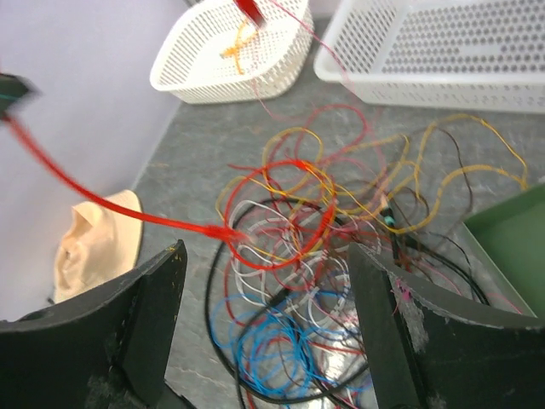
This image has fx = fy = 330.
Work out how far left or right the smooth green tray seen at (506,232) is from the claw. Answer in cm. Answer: 25.9 centimeters right
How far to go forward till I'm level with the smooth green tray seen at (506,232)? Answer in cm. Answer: 12.8 centimeters
